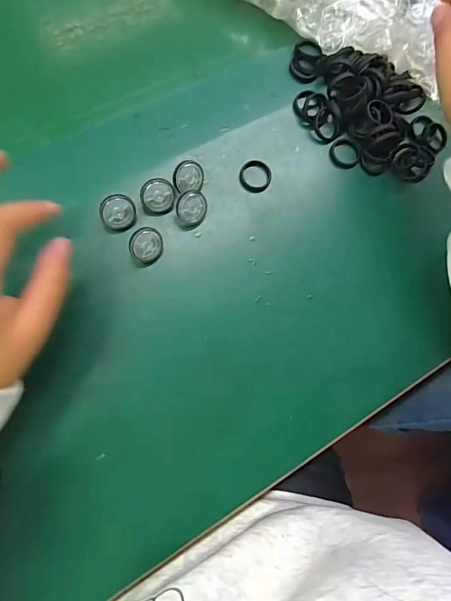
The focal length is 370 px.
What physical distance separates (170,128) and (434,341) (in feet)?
0.880

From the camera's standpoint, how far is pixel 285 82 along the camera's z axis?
310 mm

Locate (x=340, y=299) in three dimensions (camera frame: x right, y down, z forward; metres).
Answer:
(0.093, -0.001, 0.299)

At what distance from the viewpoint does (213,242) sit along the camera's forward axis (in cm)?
29.0

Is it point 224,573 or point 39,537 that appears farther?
point 39,537

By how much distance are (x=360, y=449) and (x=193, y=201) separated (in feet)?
2.985

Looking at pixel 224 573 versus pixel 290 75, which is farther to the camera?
pixel 290 75

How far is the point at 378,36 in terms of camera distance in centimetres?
28.8

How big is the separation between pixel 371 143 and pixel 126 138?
19.7cm

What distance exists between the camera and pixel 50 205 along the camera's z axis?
0.214 meters

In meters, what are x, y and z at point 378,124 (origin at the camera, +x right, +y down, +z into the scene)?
(0.122, -0.141, 0.291)

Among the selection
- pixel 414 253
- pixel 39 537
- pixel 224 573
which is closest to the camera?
pixel 224 573

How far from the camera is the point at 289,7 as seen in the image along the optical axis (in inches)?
12.05

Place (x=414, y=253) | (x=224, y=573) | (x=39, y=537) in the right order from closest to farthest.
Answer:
(x=224, y=573) → (x=39, y=537) → (x=414, y=253)

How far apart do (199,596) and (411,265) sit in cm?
27.4

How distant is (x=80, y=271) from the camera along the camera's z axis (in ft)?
0.882

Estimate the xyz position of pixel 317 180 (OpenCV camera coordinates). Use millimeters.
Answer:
(77, -100, 307)

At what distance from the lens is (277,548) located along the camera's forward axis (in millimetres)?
274

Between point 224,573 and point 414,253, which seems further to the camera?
point 414,253

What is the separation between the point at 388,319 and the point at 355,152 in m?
0.144

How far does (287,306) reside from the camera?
0.291 metres

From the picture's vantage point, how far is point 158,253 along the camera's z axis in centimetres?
27.6

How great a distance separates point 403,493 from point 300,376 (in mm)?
827
